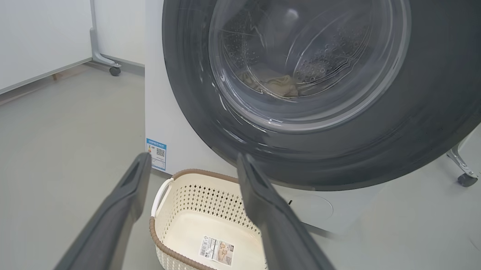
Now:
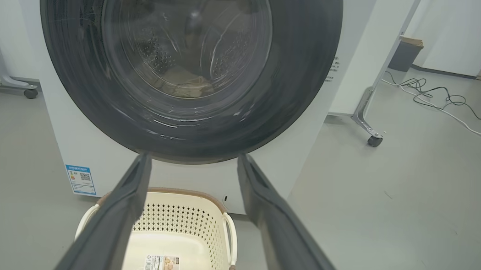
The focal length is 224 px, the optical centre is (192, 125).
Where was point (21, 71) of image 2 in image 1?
[110, 50]
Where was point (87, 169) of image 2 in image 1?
[164, 146]
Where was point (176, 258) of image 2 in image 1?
[231, 246]
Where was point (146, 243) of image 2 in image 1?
[205, 225]
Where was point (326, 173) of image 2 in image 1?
[401, 203]
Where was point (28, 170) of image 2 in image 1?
[109, 137]
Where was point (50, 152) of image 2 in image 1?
[127, 125]
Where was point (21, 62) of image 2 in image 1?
[112, 42]
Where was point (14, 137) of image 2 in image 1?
[100, 106]
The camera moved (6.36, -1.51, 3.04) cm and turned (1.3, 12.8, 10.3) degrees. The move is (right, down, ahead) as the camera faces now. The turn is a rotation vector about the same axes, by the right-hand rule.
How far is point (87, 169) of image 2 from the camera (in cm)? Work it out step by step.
In image 1: (164, 146)
Lens distortion: small
With the camera's turn undone = (164, 146) rotated by (-1.3, -12.8, -10.3) degrees = (116, 162)
Parallax in x = 116 − 87 = 29 px
Pixels from centre = 116 − 192 = -76 px
Depth = (focal length × move right − pixels from centre × move ahead) / parallax = (224 × 6.36 − (-76) × 3.04) / 29 = (1424.64 − (-231.04)) / 29 = 1655.68 / 29 = 57.1 cm
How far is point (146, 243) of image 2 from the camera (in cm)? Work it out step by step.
In image 1: (205, 225)
Lens distortion: small
With the camera's turn undone = (205, 225) rotated by (-1.3, -12.8, -10.3) degrees = (173, 232)
Parallax in x = 173 − 146 = 27 px
Pixels from centre = 173 − 192 = -19 px
Depth = (focal length × move right − pixels from centre × move ahead) / parallax = (224 × 6.36 − (-19) × 3.04) / 27 = (1424.64 − (-57.76)) / 27 = 1482.4 / 27 = 54.9 cm
